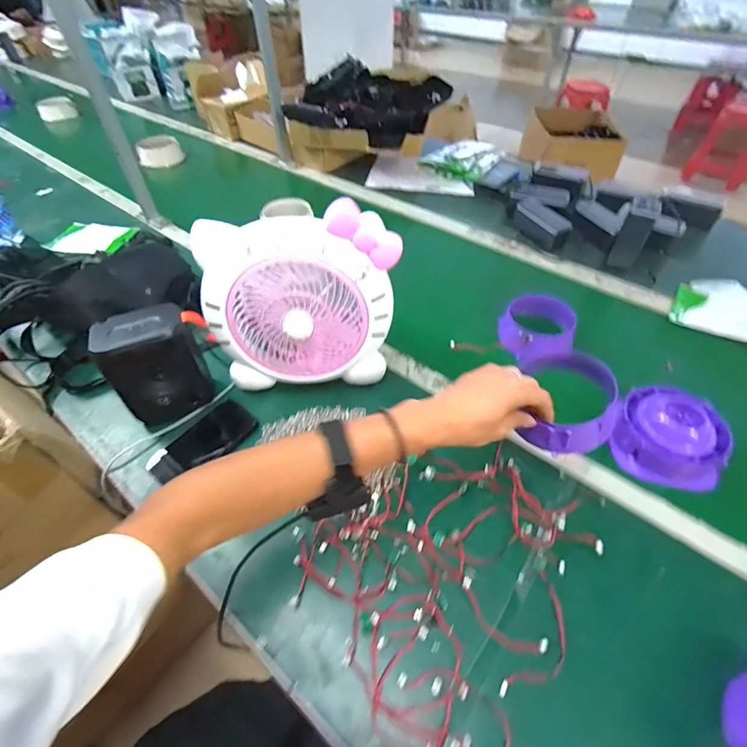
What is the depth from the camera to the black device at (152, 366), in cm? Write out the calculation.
Opposite edges: (125, 313), (172, 422)
Actual size parallel to the image plane ~ 16.5 cm
Size in the image = sqrt((172 - 125)**2 + (422 - 313)**2) = 119 px
Focal length ~ 400 px
Distance from the camera = focal length * actual size / size in the image = 400 * 16.5 / 119 = 55.5 cm
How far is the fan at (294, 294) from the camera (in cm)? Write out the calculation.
Opposite edges: (188, 247), (402, 247)
Actual size parallel to the image plane ~ 29.7 cm
Size in the image = 402 - 188 = 214 px
Distance from the camera = focal length * actual size / size in the image = 400 * 29.7 / 214 = 55.5 cm
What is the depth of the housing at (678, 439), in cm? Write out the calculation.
Opposite edges: (618, 418), (729, 460)
Actual size parallel to the image plane ~ 16.9 cm
Size in the image = sqrt((729 - 618)**2 + (460 - 418)**2) = 119 px
Distance from the camera = focal length * actual size / size in the image = 400 * 16.9 / 119 = 56.8 cm
